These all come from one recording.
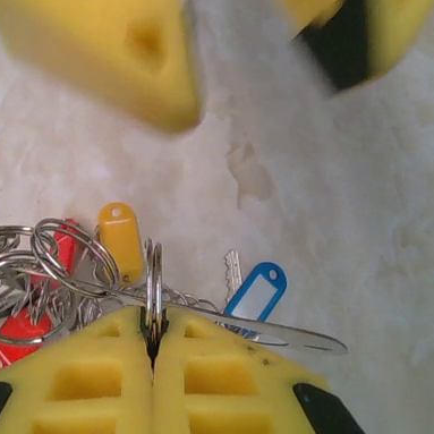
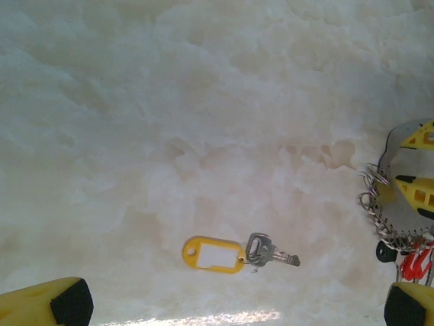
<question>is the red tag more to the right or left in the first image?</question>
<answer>Left</answer>
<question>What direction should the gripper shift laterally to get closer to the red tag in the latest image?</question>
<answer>Right</answer>
